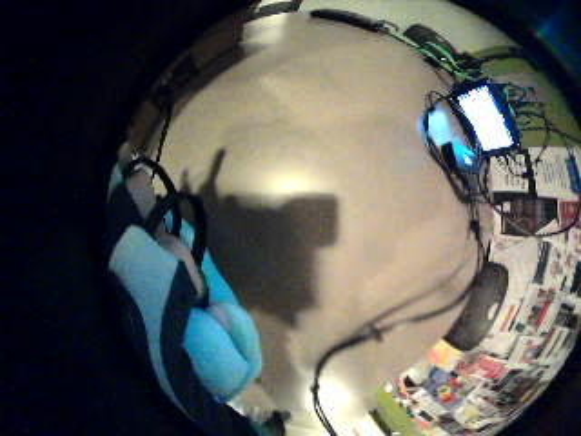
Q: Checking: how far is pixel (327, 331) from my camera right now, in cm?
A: 12.3 cm.
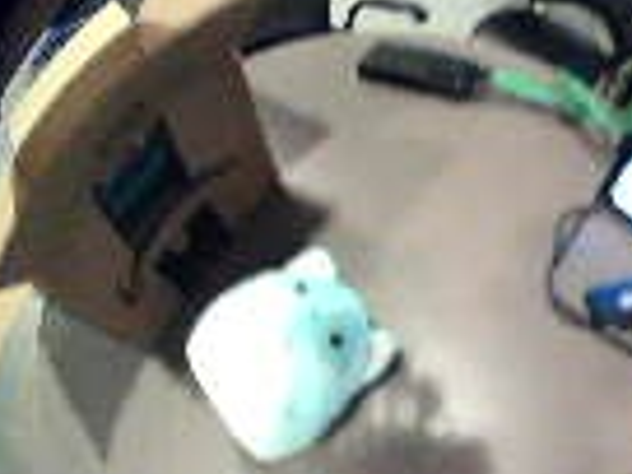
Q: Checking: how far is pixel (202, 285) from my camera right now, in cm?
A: 39.4 cm.
